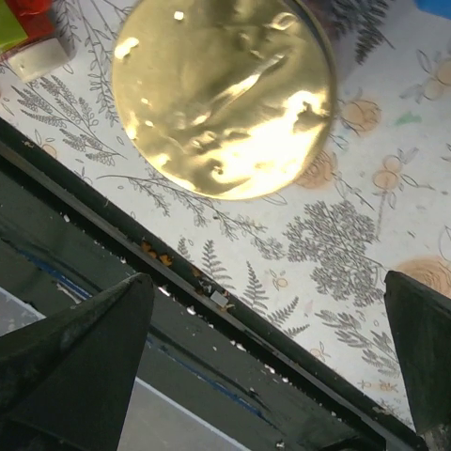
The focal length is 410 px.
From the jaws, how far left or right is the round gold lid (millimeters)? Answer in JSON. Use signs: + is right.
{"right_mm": -15}
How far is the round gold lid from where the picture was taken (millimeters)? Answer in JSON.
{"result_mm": 141}
